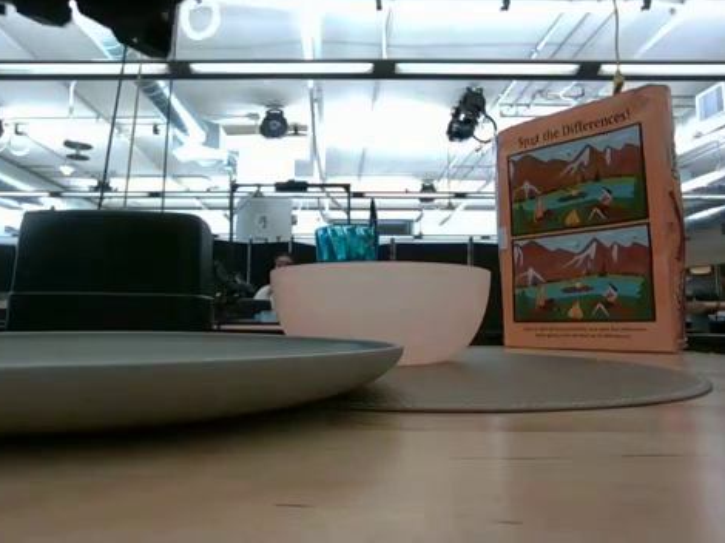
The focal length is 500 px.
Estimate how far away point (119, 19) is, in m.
0.253
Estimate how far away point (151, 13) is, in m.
0.253
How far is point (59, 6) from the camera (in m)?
0.257
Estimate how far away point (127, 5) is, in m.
0.245
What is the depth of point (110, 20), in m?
0.253
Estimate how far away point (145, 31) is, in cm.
31.7
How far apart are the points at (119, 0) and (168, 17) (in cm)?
7.2
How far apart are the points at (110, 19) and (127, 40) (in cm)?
3.9
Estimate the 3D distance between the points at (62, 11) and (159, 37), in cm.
6.8
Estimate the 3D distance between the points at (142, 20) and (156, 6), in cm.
1.7
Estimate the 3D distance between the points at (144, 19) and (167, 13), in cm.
6.3
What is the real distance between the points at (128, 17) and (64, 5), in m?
0.038
